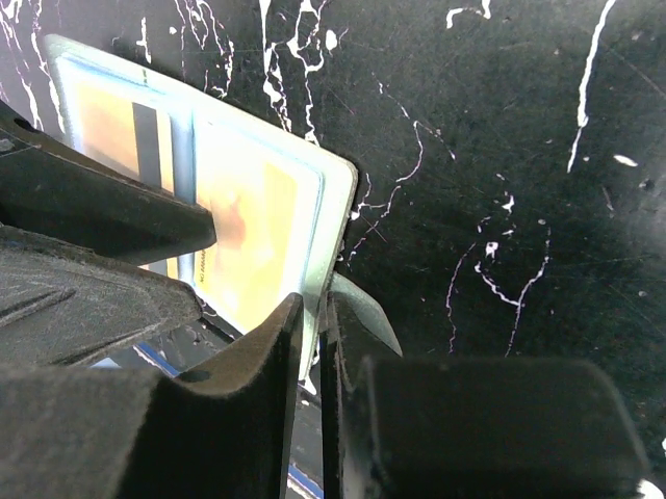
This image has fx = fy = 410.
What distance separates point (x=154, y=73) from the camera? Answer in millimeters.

156 mm

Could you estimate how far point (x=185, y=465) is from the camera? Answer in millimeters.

42 mm

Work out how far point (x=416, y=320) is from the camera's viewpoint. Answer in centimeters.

13.5 cm

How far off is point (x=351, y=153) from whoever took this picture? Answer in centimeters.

12.5 cm

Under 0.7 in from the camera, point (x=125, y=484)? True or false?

False

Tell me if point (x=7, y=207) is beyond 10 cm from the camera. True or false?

True

